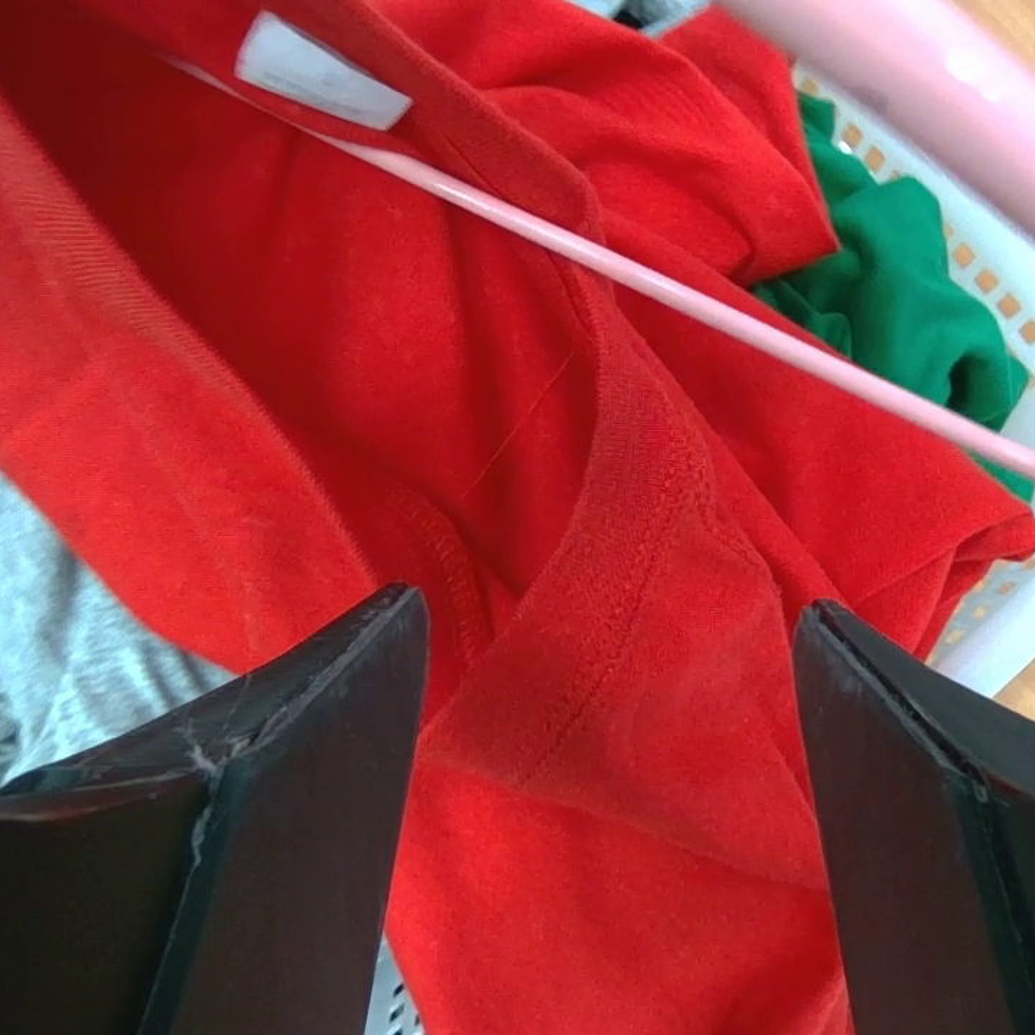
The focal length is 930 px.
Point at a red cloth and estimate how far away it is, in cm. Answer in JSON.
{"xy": [311, 397], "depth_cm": 19.6}
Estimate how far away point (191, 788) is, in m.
0.072
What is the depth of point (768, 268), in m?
0.248
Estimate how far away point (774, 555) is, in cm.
20.9
